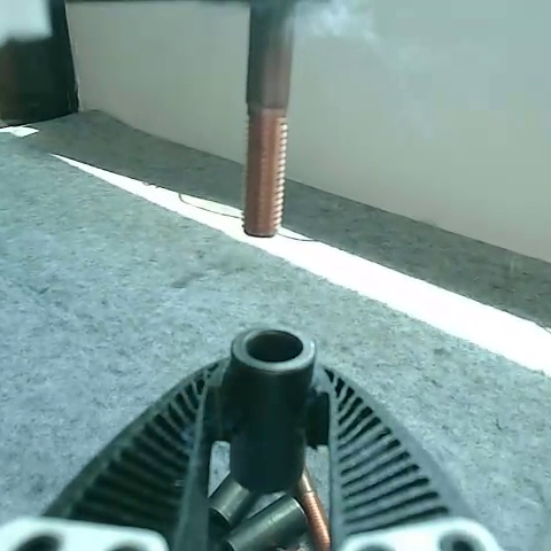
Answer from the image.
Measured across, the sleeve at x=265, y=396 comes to 2 cm.
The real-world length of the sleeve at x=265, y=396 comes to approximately 4 cm.
